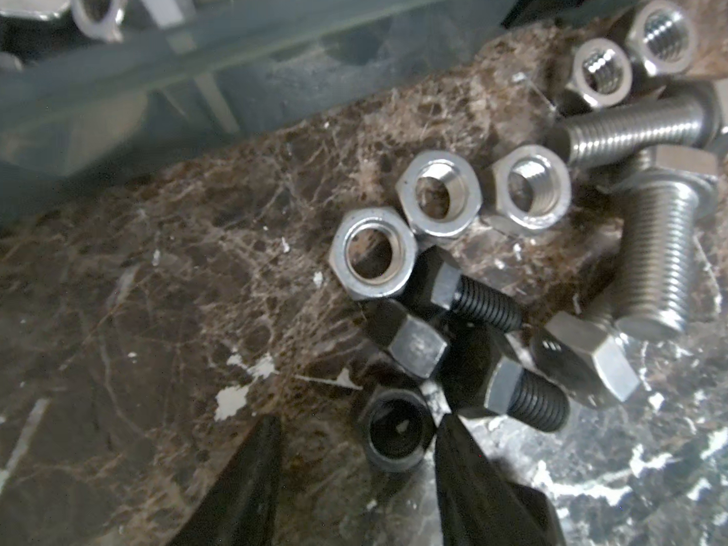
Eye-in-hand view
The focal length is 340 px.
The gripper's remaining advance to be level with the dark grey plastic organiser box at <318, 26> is 0.8 cm.
